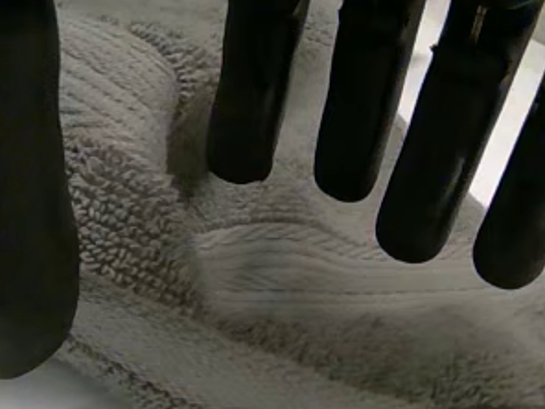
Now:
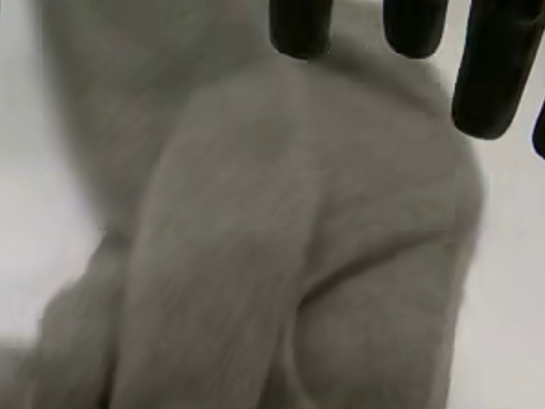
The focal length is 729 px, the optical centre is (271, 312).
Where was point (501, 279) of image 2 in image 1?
out of view
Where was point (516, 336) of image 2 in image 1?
out of view
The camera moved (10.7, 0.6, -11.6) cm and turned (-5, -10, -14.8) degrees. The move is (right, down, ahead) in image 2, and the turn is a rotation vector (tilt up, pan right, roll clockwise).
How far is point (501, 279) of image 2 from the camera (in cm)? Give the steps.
In image 1: out of view, so can't triangulate
Estimated depth ≈ 46.9 cm
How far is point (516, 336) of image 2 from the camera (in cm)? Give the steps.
In image 1: out of view, so can't triangulate
Estimated depth ≈ 44.2 cm
